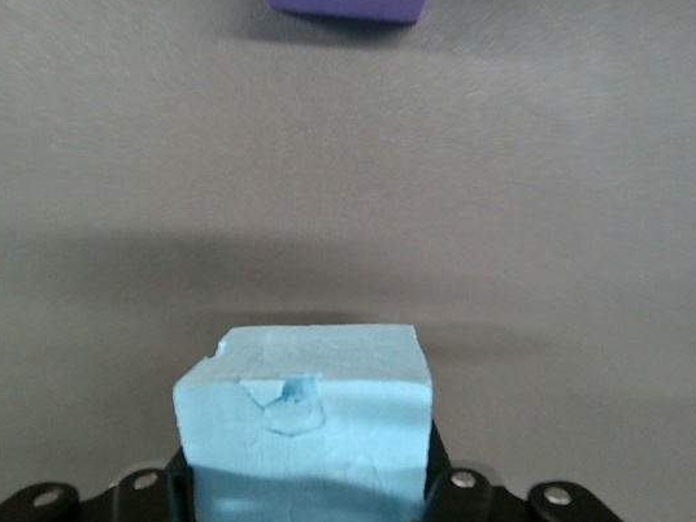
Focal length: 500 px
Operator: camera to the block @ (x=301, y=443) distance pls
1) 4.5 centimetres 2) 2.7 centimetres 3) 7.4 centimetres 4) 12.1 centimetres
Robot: 4
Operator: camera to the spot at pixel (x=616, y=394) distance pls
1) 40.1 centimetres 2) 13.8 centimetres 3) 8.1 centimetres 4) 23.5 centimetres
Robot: 4
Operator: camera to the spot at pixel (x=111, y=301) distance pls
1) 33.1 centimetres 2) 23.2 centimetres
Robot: 2
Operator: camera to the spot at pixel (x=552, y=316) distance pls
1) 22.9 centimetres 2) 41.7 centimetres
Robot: 1
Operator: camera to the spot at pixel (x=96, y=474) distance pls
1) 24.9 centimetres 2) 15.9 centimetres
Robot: 1
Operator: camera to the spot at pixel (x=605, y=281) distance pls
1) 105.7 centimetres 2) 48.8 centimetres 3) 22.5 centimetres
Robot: 3
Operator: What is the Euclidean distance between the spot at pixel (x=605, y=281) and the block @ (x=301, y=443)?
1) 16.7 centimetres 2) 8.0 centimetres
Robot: 1
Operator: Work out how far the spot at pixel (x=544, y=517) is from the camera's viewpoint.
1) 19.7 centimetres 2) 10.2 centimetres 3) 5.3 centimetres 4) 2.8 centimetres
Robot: 2
